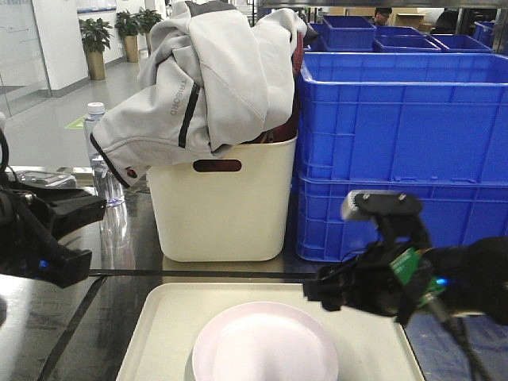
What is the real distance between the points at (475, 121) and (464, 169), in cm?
7.8
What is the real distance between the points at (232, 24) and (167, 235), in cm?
35.8
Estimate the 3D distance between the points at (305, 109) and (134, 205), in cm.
47.9
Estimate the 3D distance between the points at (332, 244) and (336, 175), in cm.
13.4
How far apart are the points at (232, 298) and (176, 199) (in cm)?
18.4
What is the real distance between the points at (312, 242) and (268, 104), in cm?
28.5
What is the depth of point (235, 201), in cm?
64.6
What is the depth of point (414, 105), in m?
0.586
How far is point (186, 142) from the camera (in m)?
0.500
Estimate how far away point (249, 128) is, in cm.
52.3
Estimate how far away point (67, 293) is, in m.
0.644
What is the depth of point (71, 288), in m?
0.653
